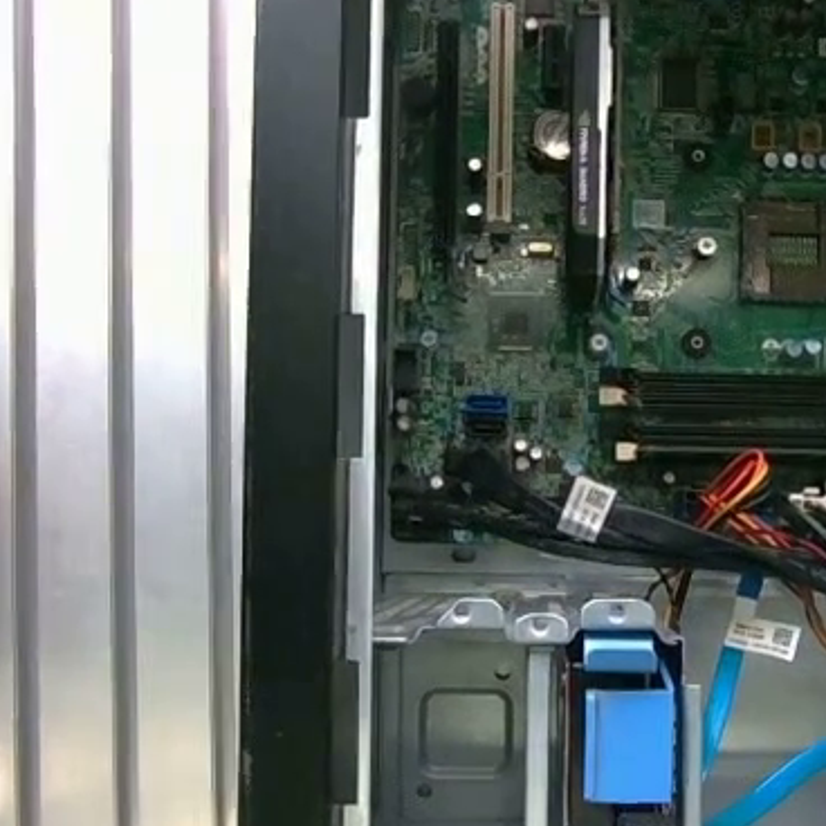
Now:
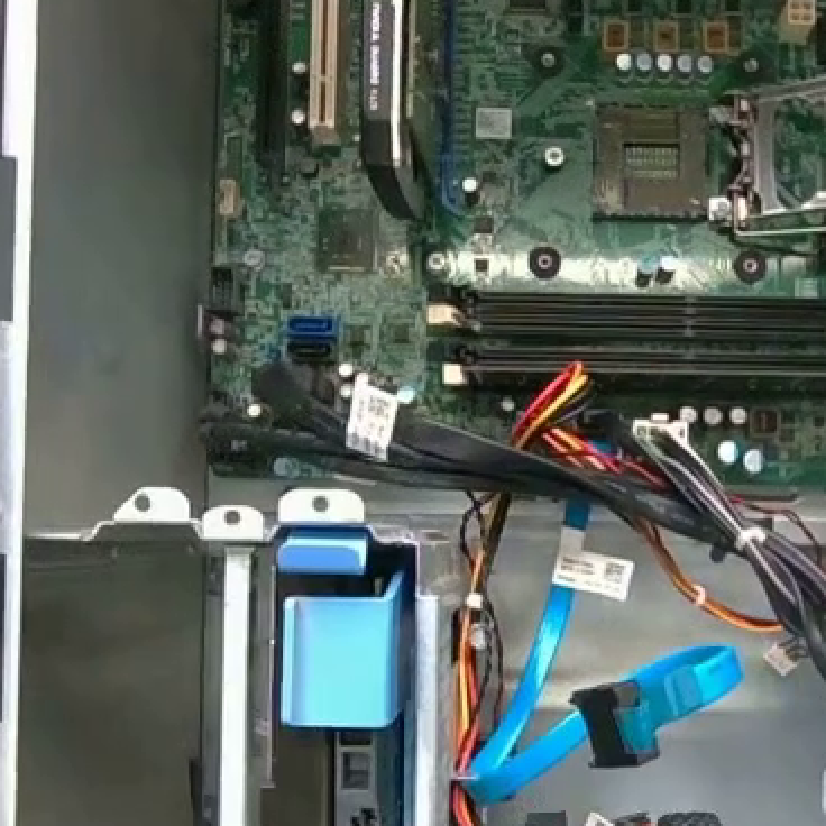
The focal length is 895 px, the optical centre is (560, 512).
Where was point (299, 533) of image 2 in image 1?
[596, 635]
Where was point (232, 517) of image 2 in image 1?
[539, 623]
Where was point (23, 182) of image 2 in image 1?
[370, 335]
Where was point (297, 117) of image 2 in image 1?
[473, 210]
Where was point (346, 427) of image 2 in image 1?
[561, 513]
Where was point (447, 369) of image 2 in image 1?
[620, 447]
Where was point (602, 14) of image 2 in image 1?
[747, 114]
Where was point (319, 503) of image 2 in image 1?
[616, 611]
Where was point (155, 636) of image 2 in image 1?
hidden
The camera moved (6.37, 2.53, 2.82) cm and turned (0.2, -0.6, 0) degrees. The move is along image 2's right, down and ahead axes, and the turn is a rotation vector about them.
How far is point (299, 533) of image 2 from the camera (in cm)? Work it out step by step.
Match in image 1: (596, 635)
Lens distortion: small
With the camera's turn undone = (596, 635) rotated by (-0.2, 0.6, 0) degrees = (605, 638)
Parallax in x = 605 − 299 = 306 px
Pixels from centre = 605 − 560 = 45 px
Depth = (focal length × move right − pixels from centre × move ahead) / parallax = (895 × 6.37 − 45 × 2.82) / 306 = (5701.15 − 126.9) / 306 = 5574.25 / 306 = 18.2 cm
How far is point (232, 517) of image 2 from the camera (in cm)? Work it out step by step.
Match in image 1: (539, 623)
Lens distortion: small
With the camera's turn undone = (539, 623) rotated by (-0.2, 0.6, 0) degrees = (548, 626)
Parallax in x = 548 − 232 = 316 px
Pixels from centre = 548 − 560 = -12 px
Depth = (focal length × move right − pixels from centre × move ahead) / parallax = (895 × 6.37 − (-12) × 2.82) / 316 = (5701.15 − (-33.84)) / 316 = 5734.99 / 316 = 18.1 cm
